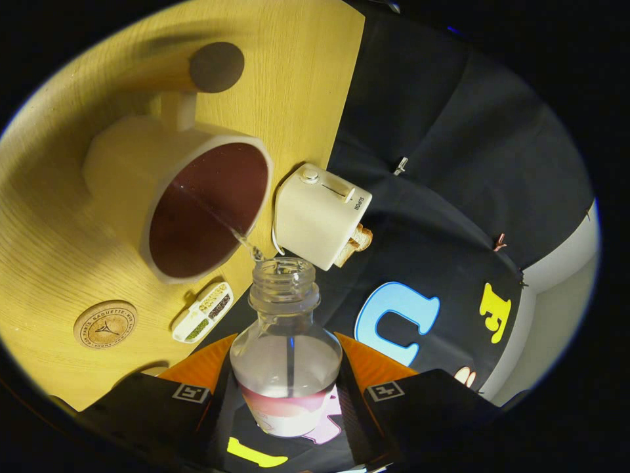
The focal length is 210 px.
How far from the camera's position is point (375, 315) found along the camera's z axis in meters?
0.609

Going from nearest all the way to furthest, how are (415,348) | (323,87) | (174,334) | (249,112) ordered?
(249,112) → (174,334) → (323,87) → (415,348)

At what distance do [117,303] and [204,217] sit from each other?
0.527 ft

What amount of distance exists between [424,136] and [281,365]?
1025 mm

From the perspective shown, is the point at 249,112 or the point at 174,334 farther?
the point at 174,334

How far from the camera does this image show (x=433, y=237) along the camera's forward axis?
34.29 inches

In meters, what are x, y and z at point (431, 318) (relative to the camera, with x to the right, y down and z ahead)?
(0.426, 0.322, 0.633)

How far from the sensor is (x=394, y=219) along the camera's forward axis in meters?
0.881

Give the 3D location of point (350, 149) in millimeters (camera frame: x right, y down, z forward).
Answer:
(192, -505, 1002)

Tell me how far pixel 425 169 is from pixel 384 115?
34.2 cm

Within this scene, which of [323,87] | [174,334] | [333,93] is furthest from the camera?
[333,93]

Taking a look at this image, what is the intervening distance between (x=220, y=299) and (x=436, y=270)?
78.6cm

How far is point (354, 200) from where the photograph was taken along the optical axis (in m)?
0.377

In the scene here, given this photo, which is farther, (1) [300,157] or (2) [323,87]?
(1) [300,157]

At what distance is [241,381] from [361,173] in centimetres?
107.6

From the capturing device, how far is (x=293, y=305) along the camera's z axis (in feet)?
0.289

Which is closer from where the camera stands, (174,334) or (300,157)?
(174,334)

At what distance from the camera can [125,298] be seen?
0.151 meters

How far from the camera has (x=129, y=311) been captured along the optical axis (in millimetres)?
158

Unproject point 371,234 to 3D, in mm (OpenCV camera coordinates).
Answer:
(126, -7, 471)

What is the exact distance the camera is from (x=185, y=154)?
2.04 inches

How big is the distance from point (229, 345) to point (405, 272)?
73.2 cm

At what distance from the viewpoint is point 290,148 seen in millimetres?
349
